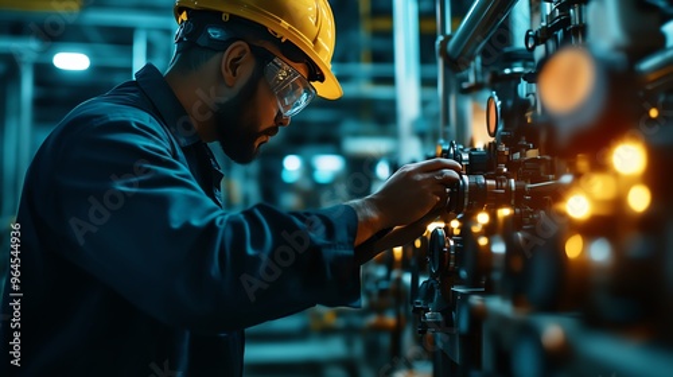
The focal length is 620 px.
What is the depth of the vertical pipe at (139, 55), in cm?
382.0
